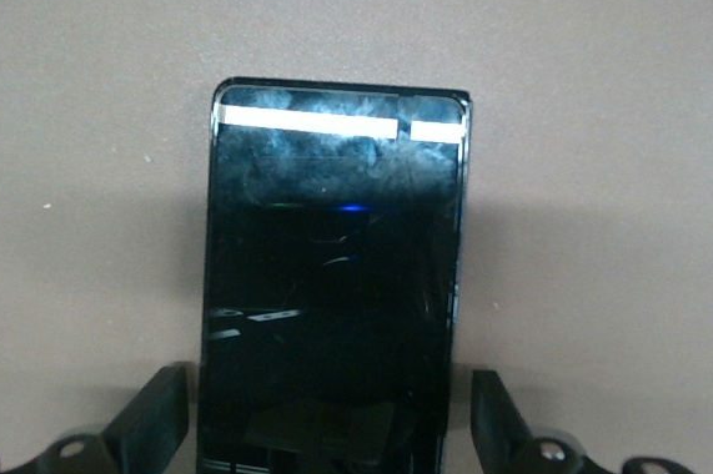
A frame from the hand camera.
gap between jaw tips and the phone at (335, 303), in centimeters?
It measures 4.4 cm.

